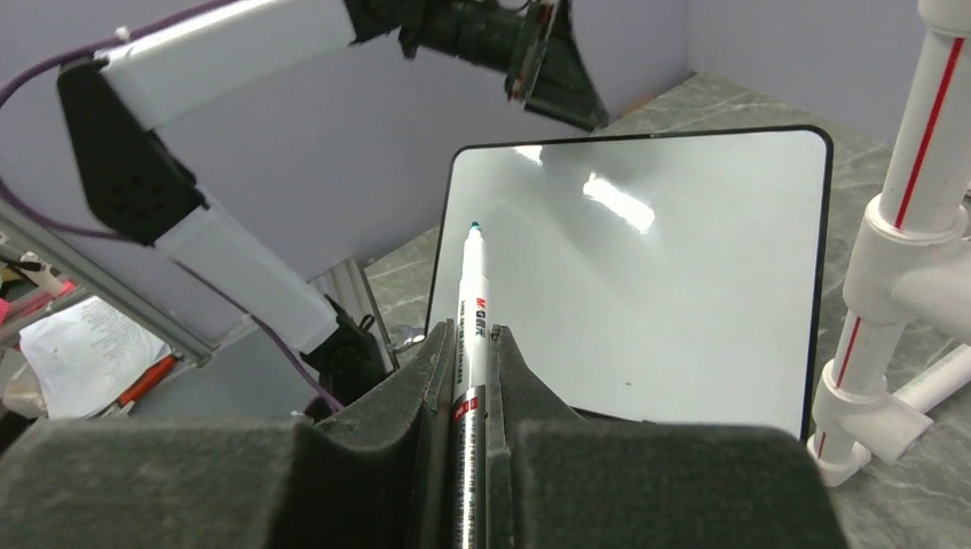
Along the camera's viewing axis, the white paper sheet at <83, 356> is 89.1 centimeters out.
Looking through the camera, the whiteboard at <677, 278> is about 48.5 centimeters away.
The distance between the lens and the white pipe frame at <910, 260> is 20.5 centimeters.
